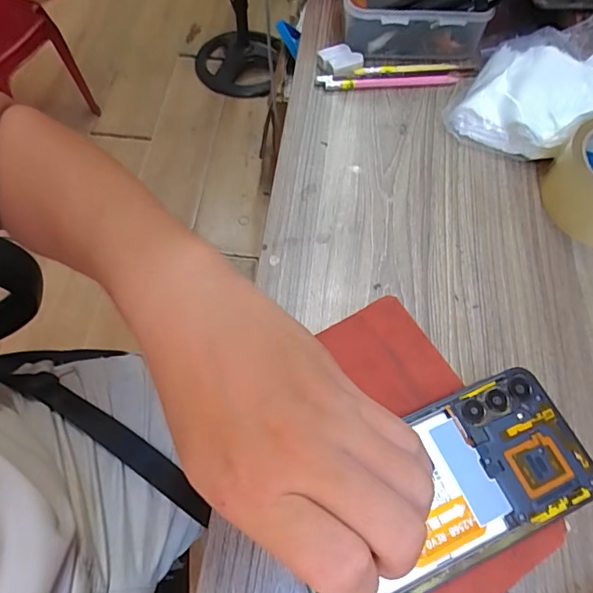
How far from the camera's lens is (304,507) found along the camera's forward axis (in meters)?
0.165

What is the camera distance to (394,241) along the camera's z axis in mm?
355

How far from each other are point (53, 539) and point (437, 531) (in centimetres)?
25.2

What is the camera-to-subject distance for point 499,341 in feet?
1.051

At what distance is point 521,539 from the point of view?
220 millimetres

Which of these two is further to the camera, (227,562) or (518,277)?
(518,277)

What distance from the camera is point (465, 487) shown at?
0.751 feet

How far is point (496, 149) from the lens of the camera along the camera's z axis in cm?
39.8

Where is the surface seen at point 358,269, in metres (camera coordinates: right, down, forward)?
(0.047, -0.020, 0.343)

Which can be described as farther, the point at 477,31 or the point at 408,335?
the point at 477,31

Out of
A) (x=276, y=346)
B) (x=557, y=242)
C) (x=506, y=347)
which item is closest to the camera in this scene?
(x=276, y=346)

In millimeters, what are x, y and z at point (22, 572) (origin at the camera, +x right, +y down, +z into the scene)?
(-168, 170, 284)

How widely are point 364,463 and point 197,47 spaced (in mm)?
1663

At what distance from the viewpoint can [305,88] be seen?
43.3cm

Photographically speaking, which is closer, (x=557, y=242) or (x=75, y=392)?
(x=557, y=242)

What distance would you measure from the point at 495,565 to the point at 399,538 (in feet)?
0.302

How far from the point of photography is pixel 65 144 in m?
0.313

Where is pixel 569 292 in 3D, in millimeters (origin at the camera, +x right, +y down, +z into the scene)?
(203, -3, 337)

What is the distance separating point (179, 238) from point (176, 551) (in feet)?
1.112

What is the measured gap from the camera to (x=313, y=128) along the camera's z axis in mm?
405

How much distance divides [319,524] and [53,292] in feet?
3.596

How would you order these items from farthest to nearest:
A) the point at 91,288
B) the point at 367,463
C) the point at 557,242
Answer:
the point at 91,288
the point at 557,242
the point at 367,463

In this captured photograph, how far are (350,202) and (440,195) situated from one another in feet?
0.247
